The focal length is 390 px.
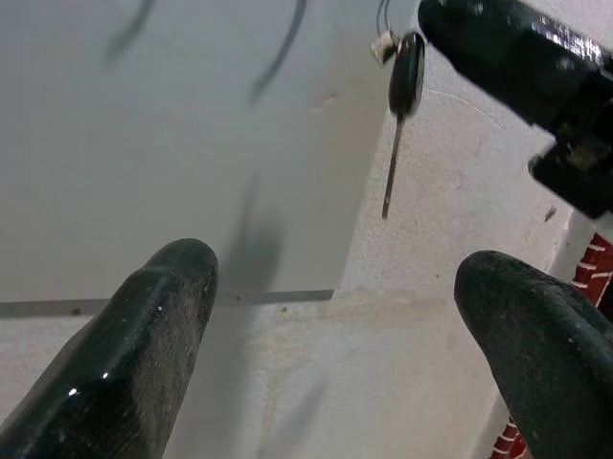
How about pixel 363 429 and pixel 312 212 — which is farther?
pixel 363 429

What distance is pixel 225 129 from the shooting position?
192 mm

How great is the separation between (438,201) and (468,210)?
3.8 centimetres

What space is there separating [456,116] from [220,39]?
168mm

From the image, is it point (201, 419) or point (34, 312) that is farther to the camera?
point (201, 419)

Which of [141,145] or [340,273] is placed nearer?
[141,145]

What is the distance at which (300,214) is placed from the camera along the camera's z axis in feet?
0.76

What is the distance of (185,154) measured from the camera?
187mm

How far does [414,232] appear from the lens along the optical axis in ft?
0.95

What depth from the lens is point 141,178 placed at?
181mm

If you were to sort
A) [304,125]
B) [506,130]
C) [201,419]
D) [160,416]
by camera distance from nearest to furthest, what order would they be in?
[160,416]
[304,125]
[201,419]
[506,130]

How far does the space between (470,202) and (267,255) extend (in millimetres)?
172

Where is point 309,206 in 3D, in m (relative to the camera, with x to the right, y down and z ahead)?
(0.000, -0.014, 0.234)

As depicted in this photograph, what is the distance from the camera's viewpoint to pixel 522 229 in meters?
0.35

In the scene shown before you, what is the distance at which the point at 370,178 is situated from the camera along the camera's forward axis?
0.25 m

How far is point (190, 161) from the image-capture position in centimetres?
18.9

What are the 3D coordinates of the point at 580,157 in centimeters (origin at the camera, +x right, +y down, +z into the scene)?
(9.2, -2.4, 13.2)

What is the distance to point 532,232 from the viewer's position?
364 millimetres

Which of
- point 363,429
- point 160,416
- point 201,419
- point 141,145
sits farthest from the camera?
point 363,429

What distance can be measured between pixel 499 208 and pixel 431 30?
22.7 centimetres

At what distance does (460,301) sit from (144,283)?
77 mm

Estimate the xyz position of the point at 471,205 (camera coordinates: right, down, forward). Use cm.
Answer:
(12.8, -1.9, 30.9)
